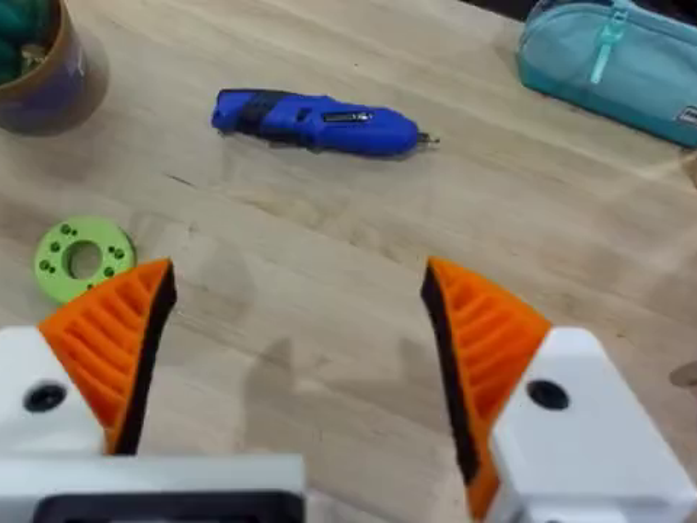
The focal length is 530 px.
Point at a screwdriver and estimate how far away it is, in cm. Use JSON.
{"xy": [314, 122], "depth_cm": 52.3}
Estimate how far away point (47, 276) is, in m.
0.502
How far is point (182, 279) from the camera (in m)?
0.525
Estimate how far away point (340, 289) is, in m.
0.529
